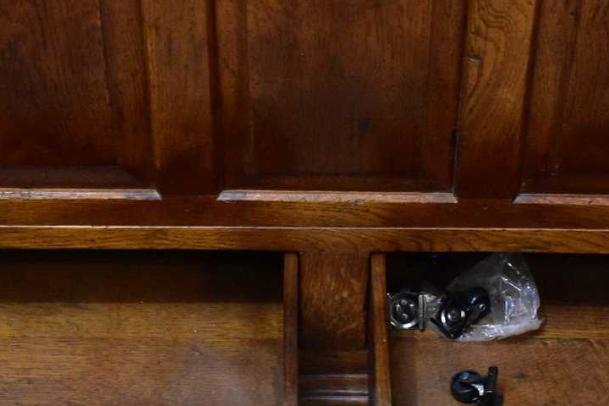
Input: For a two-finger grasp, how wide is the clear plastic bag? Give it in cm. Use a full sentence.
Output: The span of the clear plastic bag from edge to edge is 8cm.
